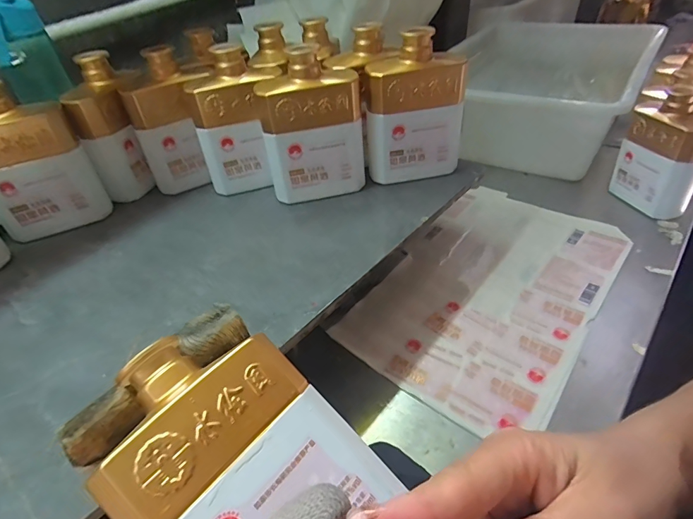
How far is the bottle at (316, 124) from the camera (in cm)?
48.7
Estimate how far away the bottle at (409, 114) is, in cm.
50.1
